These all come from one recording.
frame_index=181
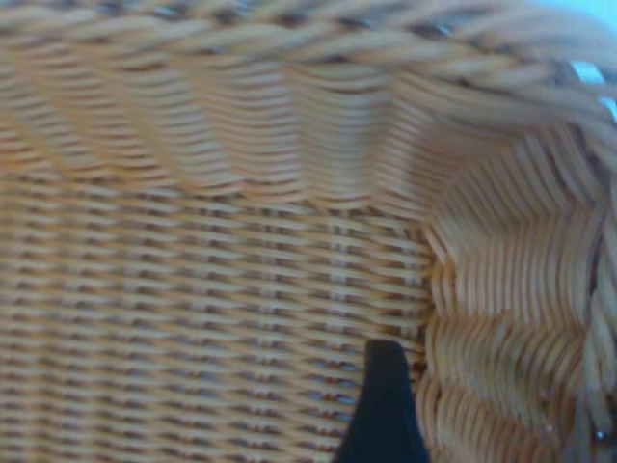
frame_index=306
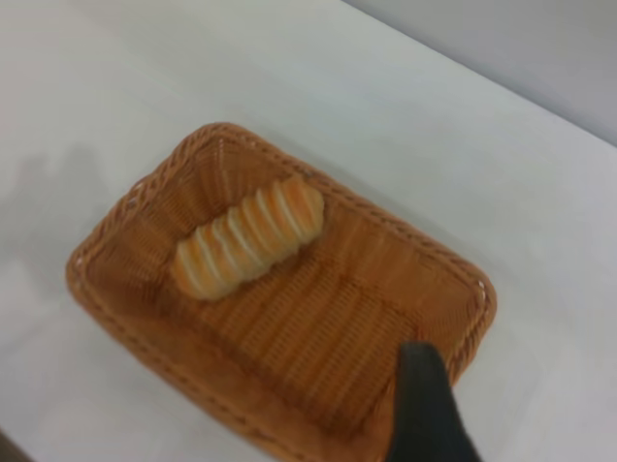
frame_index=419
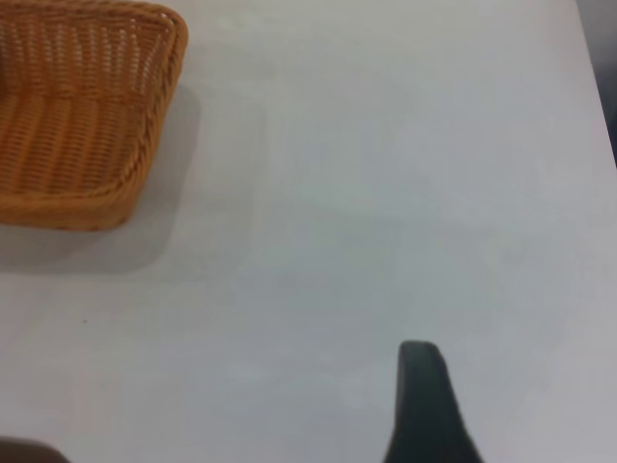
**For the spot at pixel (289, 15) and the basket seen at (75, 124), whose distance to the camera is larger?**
spot at pixel (289, 15)

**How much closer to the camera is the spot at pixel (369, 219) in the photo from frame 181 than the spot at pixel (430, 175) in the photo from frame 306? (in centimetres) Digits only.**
41.5

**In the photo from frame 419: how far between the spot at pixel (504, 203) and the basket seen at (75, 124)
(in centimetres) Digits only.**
37.4

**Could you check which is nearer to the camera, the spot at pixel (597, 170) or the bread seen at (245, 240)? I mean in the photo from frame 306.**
bread seen at (245, 240)

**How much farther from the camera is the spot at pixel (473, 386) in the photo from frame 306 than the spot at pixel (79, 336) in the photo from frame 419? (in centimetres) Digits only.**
8.8

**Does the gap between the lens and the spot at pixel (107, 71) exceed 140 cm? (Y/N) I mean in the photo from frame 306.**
N

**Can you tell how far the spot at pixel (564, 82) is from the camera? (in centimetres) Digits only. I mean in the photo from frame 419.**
61.2

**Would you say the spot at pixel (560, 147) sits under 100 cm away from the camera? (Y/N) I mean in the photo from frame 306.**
Y

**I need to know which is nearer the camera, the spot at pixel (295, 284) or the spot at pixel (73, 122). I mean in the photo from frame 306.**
spot at pixel (295, 284)

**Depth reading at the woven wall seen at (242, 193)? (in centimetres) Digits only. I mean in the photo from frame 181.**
20.0

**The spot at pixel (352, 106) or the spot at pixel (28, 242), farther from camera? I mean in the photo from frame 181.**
spot at pixel (28, 242)

